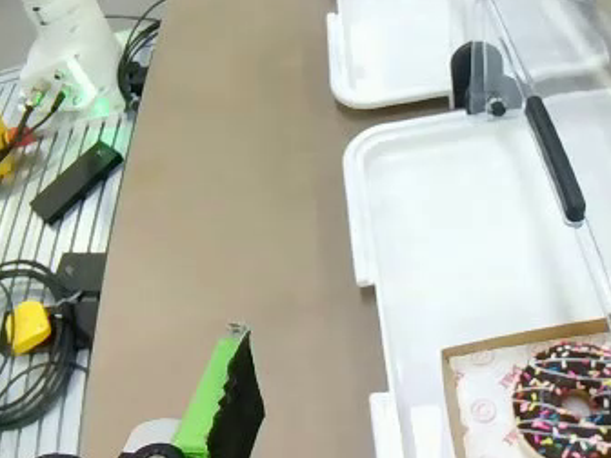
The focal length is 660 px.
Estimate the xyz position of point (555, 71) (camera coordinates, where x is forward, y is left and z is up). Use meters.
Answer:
(0.418, -0.169, 0.107)

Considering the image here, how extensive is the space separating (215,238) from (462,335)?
258 mm

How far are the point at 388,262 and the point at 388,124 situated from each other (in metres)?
0.150

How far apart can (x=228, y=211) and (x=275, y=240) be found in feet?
0.223

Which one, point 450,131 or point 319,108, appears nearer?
point 450,131

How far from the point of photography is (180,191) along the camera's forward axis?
27.14 inches

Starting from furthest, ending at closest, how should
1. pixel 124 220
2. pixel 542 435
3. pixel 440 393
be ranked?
pixel 124 220 > pixel 440 393 > pixel 542 435

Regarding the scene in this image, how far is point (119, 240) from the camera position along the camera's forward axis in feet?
2.185

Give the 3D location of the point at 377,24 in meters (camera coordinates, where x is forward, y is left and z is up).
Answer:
(0.781, -0.085, 0.252)

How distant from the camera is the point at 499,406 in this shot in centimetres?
46.1

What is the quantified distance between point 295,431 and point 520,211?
27.5 cm

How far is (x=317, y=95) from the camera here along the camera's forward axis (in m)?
0.733

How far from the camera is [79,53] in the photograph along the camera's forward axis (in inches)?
39.33

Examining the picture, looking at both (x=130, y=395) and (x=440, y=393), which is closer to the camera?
(x=440, y=393)

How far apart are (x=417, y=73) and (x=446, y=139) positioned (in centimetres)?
11.6

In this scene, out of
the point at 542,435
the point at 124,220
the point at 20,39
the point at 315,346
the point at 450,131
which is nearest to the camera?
the point at 542,435

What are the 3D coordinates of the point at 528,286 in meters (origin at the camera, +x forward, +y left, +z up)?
(0.521, -0.182, -0.049)

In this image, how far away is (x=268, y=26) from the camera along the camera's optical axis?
0.841 metres

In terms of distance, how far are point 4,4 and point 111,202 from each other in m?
2.824

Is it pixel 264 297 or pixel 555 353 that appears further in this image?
pixel 264 297

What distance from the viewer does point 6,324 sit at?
808mm

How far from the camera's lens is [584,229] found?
1.082 feet

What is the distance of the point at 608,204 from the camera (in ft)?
1.157
